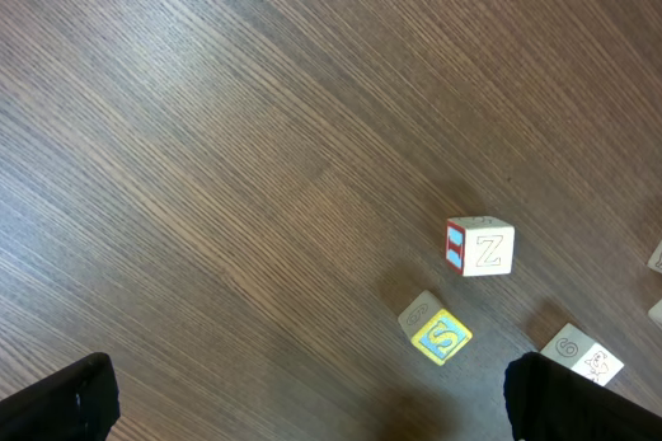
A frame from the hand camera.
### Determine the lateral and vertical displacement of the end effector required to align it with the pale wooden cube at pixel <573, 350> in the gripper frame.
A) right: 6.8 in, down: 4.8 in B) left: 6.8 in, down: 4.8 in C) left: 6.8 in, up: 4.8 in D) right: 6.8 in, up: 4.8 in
A)

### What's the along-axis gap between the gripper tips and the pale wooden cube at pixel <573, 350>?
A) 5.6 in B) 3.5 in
A)

